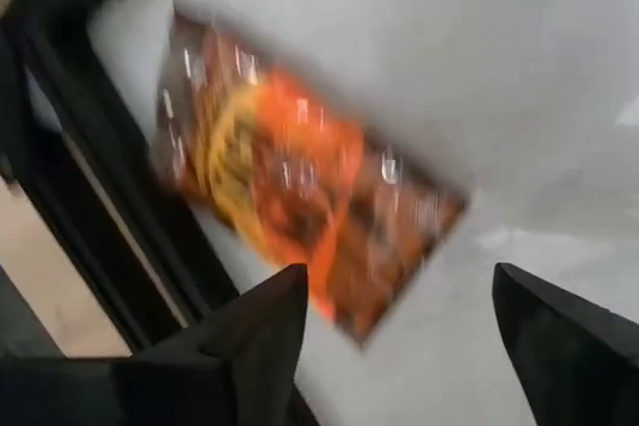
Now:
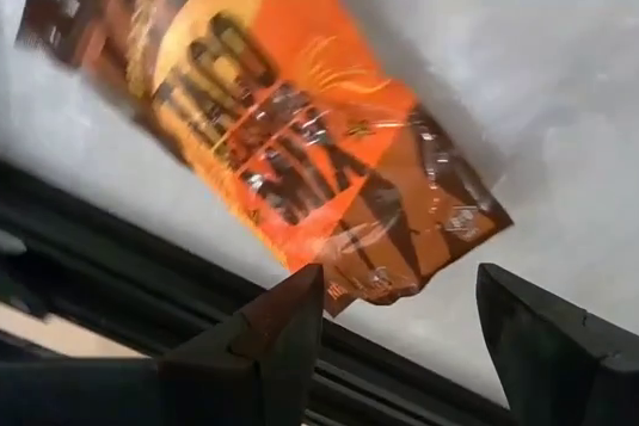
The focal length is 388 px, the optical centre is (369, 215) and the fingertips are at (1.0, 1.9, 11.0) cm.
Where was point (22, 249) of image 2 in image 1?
[52, 126]
